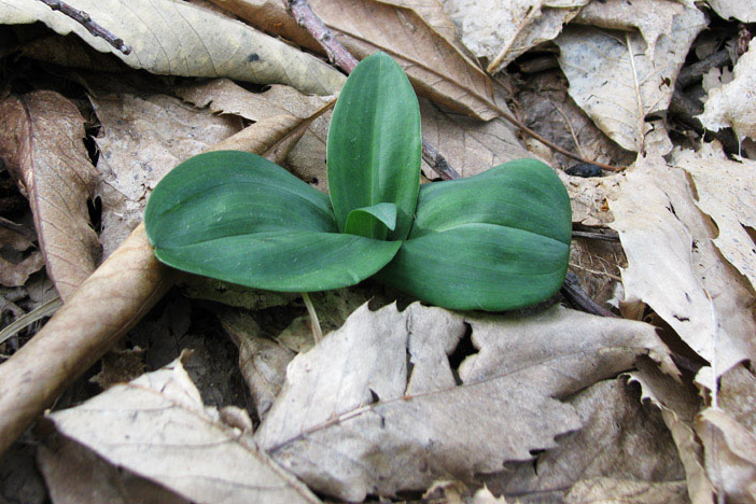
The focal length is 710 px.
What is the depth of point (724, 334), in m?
0.181
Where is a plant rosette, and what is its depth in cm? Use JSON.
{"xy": [368, 214], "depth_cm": 18.4}
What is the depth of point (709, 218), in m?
0.216
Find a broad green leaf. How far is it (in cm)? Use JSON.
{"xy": [255, 226], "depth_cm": 18.0}
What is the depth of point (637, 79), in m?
0.269
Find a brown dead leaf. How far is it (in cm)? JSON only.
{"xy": [51, 179], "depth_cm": 19.8}
